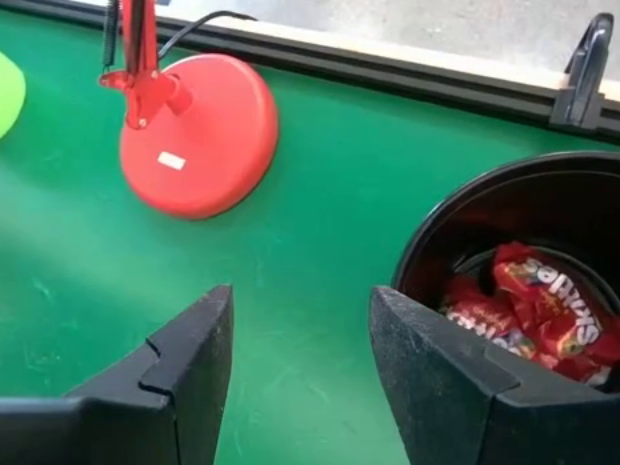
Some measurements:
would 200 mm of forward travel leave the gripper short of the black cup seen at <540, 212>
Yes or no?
no
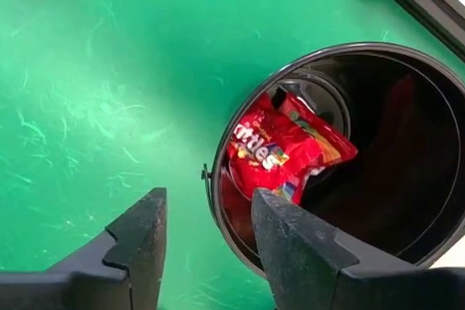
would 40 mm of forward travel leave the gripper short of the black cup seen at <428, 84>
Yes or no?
yes
